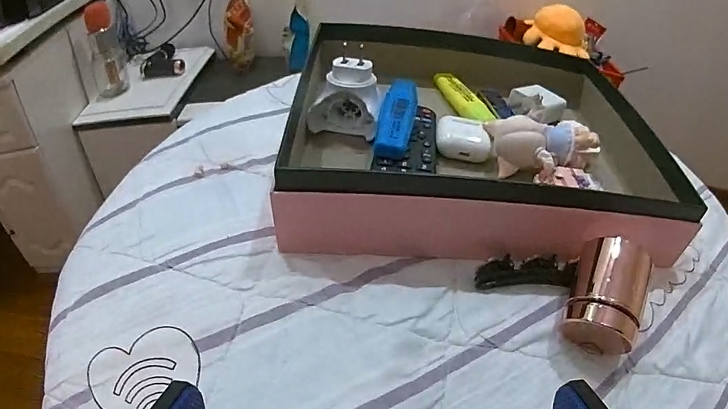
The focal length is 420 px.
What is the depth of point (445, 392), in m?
0.195
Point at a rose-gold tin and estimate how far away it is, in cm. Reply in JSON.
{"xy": [605, 295], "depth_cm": 19.5}
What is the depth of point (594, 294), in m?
0.198
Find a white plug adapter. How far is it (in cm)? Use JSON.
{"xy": [348, 100], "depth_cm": 29.4}
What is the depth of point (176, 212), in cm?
25.5
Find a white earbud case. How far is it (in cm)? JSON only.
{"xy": [462, 140], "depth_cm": 29.6}
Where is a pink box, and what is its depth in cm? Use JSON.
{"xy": [454, 230], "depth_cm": 23.3}
